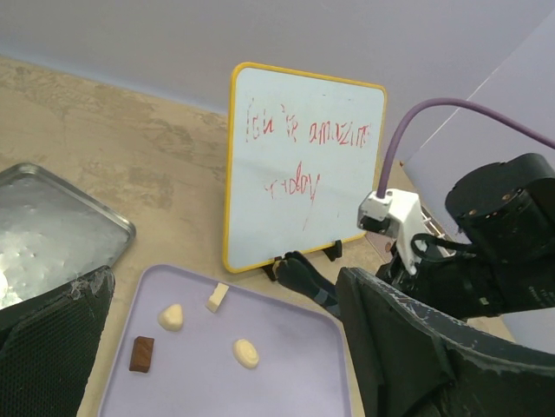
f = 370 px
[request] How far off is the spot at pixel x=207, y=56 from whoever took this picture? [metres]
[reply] Maybe 0.730 metres.
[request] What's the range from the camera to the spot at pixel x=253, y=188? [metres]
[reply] The depth is 0.508 metres.
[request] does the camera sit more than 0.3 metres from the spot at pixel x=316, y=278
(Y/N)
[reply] Y
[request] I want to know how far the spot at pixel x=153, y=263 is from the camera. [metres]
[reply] It's about 0.487 metres away.
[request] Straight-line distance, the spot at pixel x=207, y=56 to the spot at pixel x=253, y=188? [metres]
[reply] It comes to 0.366 metres.
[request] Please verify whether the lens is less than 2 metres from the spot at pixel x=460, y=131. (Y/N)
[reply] Y
